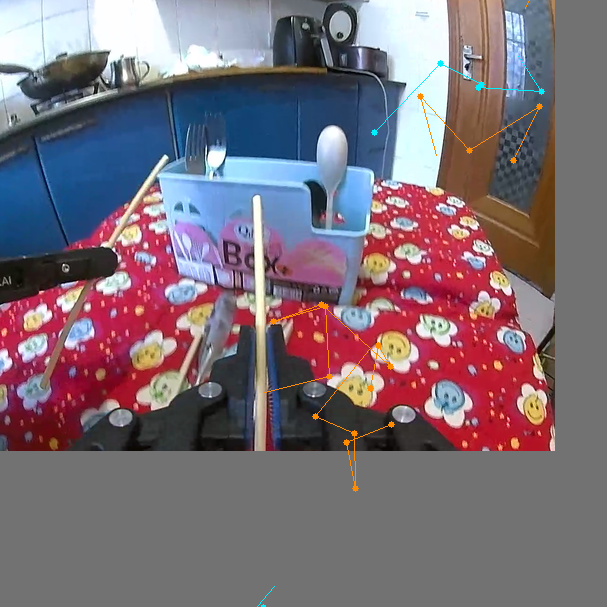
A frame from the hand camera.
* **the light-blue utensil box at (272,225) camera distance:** 23.2 centimetres
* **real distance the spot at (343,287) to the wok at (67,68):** 90.6 centimetres
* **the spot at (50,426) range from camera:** 12.6 centimetres
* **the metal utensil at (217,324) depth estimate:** 22.5 centimetres
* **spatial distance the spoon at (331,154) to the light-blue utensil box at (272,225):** 8.3 centimetres
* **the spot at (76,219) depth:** 65.4 centimetres
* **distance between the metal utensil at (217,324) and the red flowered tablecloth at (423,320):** 17.9 centimetres
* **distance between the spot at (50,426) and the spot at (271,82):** 100.8 centimetres
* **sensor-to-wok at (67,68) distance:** 59.0 centimetres
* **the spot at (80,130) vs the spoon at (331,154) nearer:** The spoon at (331,154)
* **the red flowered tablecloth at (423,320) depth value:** 22.3 centimetres
